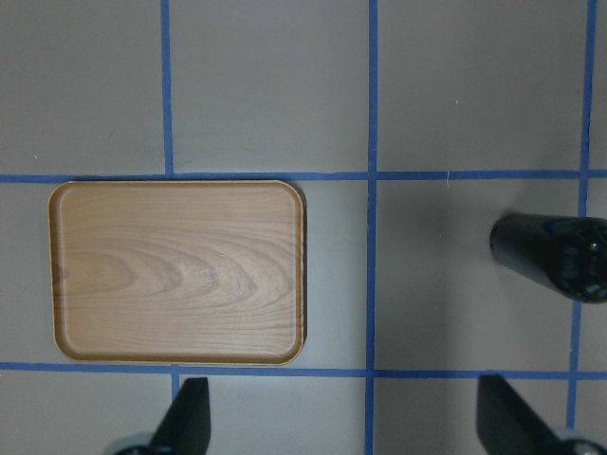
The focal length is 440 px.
From the camera's point of view, does the bottle at (560, 251) need to move closer or farther to get to the tray at (174, 272)?
a. closer
b. farther
Answer: b
In terms of horizontal position, is the gripper to the right of the tray at (174, 272)?
a. No
b. Yes
Answer: b
Does a move to the right take the gripper toward the bottle at (560, 251)?
a. Yes
b. No
Answer: a
